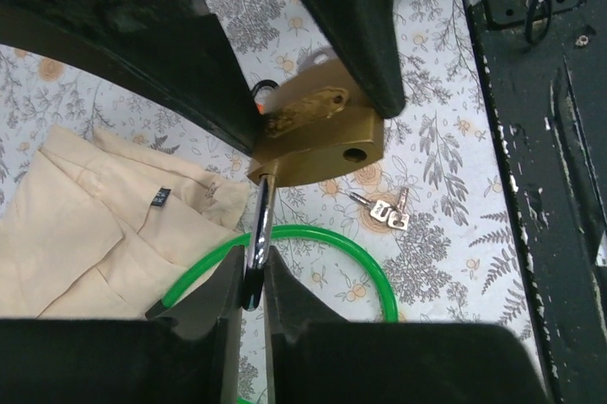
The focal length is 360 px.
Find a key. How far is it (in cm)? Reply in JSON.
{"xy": [398, 220], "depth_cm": 34.0}
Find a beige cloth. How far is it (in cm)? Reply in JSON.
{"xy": [85, 252], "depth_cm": 34.6}
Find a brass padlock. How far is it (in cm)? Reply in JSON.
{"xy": [319, 143], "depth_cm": 11.2}
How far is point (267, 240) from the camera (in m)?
0.122
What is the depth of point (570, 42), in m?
0.317
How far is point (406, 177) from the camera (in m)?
0.344
